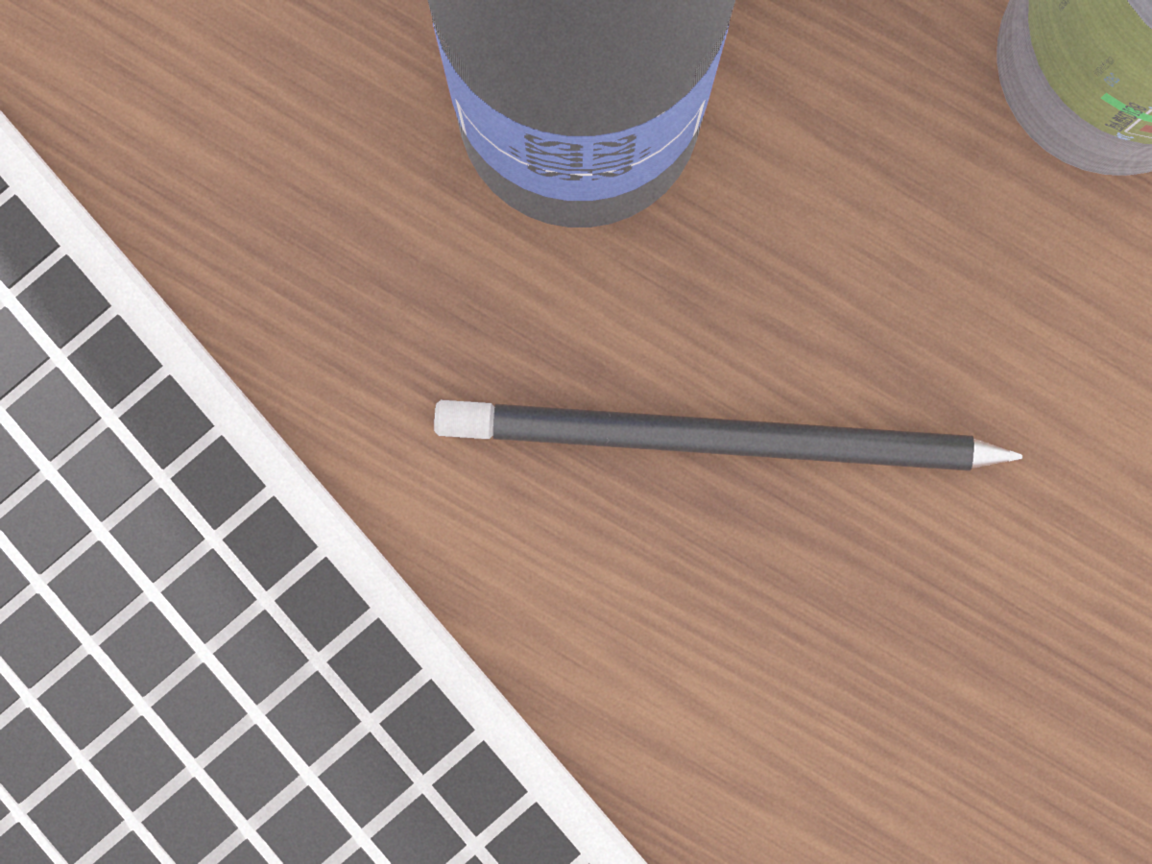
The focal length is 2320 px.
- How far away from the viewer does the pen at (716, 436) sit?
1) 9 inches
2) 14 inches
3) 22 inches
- 3)
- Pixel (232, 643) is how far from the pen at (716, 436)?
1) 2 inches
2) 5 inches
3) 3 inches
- 2)
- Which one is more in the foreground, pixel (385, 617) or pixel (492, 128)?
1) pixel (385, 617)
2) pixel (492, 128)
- 2)
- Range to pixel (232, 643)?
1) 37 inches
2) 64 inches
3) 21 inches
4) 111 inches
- 3)
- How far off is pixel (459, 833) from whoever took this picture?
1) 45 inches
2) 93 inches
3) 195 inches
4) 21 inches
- 4)
